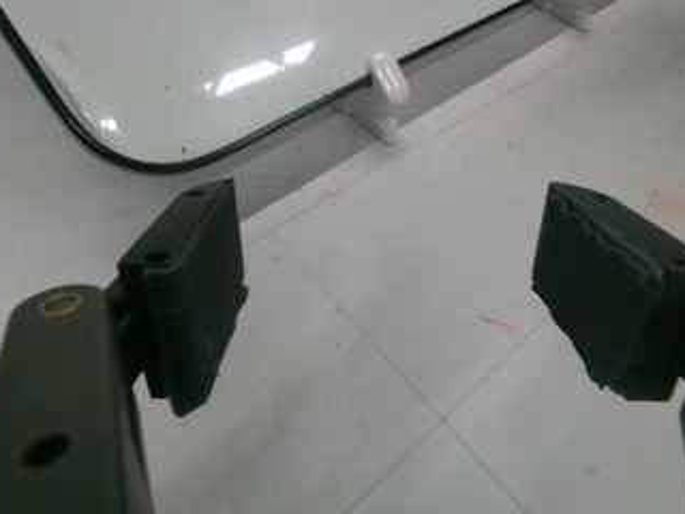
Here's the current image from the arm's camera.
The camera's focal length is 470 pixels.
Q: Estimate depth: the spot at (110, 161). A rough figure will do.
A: 0.15 m
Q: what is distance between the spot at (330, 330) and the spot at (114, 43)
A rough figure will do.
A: 0.11 m
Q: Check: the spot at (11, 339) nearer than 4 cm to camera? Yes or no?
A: no
